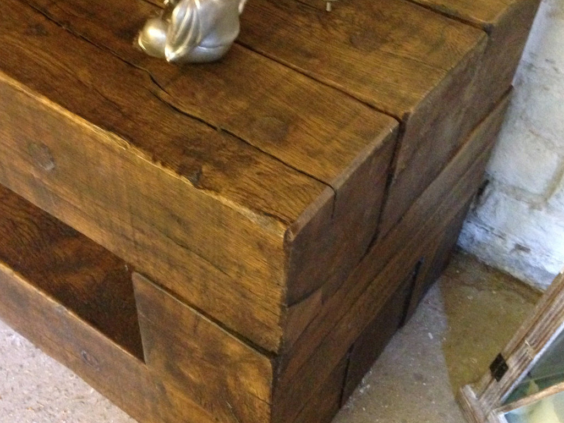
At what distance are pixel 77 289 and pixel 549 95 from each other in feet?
2.71

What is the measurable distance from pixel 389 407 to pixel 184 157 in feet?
2.38

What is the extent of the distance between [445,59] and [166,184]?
0.37 meters

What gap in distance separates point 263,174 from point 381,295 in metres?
0.45

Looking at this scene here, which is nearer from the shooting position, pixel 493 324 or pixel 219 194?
pixel 219 194

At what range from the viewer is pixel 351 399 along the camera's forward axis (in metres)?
1.21

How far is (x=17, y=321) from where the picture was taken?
1192 mm

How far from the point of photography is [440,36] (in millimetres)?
842

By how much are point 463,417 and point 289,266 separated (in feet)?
2.32

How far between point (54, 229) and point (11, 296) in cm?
13

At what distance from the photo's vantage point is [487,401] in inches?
44.5

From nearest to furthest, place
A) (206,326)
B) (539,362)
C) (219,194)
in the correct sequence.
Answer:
1. (219,194)
2. (206,326)
3. (539,362)

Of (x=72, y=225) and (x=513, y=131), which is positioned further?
(x=513, y=131)

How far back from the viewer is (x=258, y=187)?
651mm

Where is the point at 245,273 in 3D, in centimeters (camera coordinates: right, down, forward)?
(-4, 6, 69)

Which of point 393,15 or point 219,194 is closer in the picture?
point 219,194

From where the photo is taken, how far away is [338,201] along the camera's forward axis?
0.68 metres

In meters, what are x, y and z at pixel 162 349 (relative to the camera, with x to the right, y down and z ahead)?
(-0.16, 0.18, 0.89)

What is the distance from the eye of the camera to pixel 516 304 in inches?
54.1

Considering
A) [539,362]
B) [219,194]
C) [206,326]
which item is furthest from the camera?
[539,362]

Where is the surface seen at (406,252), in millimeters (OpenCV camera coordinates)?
(189, 63, 1052)

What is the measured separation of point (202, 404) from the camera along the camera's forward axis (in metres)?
0.92

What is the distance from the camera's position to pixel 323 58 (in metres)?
0.80
